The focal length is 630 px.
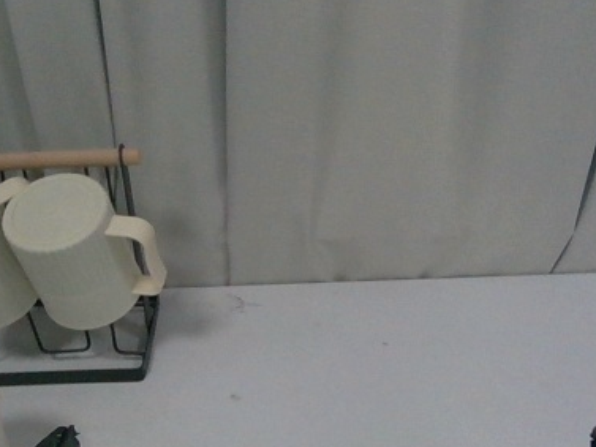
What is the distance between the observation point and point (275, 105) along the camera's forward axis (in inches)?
21.28

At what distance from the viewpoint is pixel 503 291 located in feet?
2.118

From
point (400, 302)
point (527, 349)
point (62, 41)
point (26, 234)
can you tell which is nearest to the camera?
point (26, 234)

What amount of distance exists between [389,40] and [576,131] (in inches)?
7.36

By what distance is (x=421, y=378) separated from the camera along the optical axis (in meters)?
0.518

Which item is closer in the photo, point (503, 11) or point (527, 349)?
point (503, 11)

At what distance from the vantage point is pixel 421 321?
596mm

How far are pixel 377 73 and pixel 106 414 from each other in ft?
1.152

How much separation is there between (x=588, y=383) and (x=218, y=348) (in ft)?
1.018

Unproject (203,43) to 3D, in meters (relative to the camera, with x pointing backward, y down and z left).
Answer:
(-0.512, -0.142, 0.076)

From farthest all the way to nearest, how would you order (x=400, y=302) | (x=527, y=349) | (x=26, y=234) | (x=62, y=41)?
(x=400, y=302)
(x=527, y=349)
(x=62, y=41)
(x=26, y=234)

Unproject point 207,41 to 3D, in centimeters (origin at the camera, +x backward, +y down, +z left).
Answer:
(-51.5, -14.4, 7.3)

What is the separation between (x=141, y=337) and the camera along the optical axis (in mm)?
555

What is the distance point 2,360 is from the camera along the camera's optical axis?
0.519 meters

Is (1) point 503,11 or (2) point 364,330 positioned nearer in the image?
(1) point 503,11

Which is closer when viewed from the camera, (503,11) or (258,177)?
(503,11)

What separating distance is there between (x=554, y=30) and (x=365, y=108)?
156mm

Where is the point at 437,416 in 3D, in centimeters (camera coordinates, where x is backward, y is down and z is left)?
(-47.6, 14.8, -10.6)

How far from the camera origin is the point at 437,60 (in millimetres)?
536

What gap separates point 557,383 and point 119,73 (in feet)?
1.426

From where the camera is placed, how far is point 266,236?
617 mm

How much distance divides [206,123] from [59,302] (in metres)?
0.197

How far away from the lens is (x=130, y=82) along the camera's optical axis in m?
0.518
